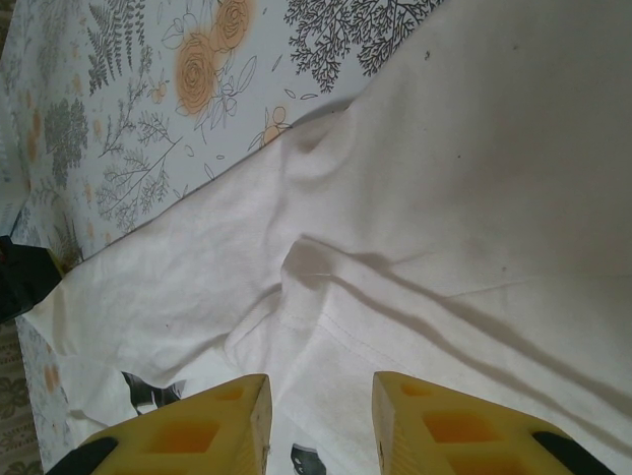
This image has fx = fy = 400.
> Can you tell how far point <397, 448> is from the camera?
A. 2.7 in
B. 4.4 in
A
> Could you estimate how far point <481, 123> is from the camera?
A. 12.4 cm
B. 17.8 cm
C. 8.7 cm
A
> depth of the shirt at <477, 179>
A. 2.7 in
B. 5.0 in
B
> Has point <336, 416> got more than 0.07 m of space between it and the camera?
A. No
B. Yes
B
